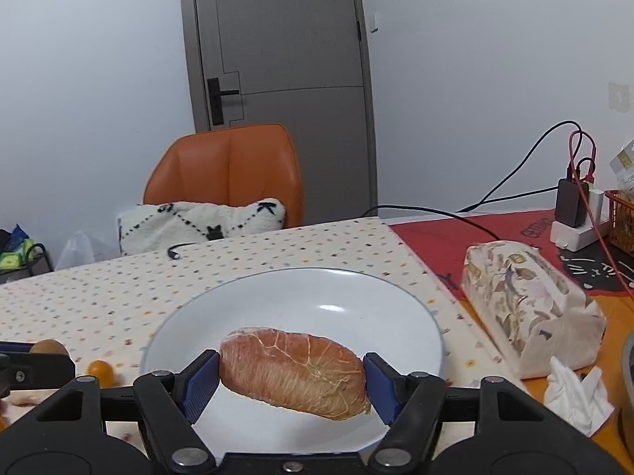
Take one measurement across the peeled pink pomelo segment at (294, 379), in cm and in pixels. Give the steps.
Actual span ≈ 3.0 cm
Edges: (288, 409), (305, 334)
Span in the image = √((305 - 288)² + (409 - 334)²) = 77 px
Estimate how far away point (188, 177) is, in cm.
94.8
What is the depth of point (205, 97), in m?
1.477
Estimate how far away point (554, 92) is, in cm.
53.6
